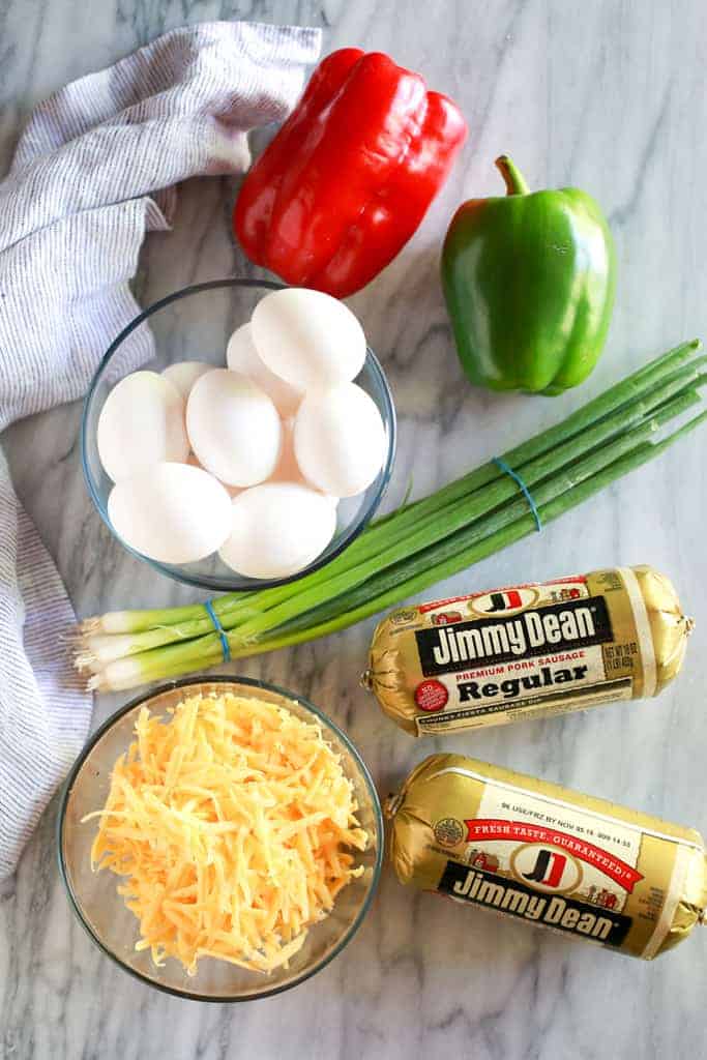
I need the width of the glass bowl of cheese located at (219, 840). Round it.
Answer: 15 cm
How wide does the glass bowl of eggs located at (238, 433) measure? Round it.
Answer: 15 cm
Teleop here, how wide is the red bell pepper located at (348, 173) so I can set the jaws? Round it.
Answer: 8 cm
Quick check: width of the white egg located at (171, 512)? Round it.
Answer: 5 cm
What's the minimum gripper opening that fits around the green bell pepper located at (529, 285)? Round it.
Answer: 8 cm
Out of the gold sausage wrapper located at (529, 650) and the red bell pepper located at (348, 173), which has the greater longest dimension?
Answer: The gold sausage wrapper
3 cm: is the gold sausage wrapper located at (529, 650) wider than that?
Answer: Yes
